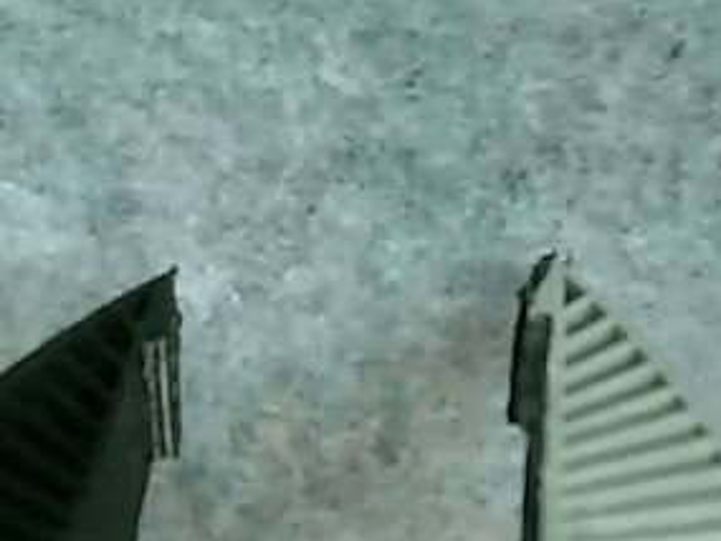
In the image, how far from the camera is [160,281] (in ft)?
0.428

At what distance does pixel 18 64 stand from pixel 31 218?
0.019 metres

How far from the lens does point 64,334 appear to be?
0.116m

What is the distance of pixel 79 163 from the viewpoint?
12.6 centimetres

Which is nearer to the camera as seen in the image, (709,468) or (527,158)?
(709,468)

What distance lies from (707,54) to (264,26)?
4.7cm

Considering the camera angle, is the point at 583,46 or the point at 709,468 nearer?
the point at 709,468

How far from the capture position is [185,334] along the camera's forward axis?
138 mm

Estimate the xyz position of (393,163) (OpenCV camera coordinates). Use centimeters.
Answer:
(0.4, -1.2, 12.8)

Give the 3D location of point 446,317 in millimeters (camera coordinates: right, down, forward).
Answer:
(10, 5, 139)

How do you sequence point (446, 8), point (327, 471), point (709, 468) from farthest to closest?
point (327, 471)
point (446, 8)
point (709, 468)

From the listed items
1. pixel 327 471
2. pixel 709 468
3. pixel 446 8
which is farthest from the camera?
pixel 327 471

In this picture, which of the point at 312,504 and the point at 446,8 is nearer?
the point at 446,8

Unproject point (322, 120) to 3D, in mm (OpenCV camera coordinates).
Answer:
(-4, -16, 125)

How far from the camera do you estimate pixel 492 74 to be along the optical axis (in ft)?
0.406

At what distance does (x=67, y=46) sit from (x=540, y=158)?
0.176 ft

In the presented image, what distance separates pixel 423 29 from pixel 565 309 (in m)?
0.032

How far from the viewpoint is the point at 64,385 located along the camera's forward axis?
111 mm

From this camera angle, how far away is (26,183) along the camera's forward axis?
0.126 meters

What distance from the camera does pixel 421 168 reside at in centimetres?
12.9

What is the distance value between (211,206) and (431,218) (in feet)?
0.083

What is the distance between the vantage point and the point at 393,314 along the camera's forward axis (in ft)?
0.454
